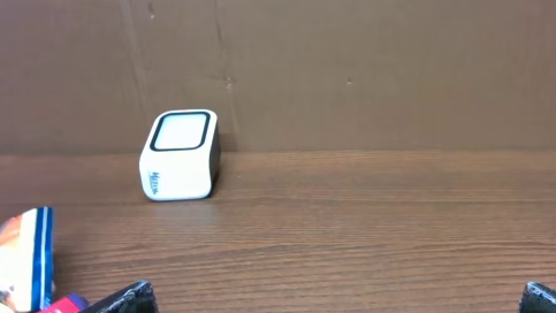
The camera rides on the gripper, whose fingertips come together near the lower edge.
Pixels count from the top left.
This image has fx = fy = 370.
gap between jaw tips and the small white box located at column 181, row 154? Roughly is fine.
~17 in

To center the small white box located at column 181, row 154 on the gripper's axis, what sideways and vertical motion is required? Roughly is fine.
left by 8 in; down by 5 in

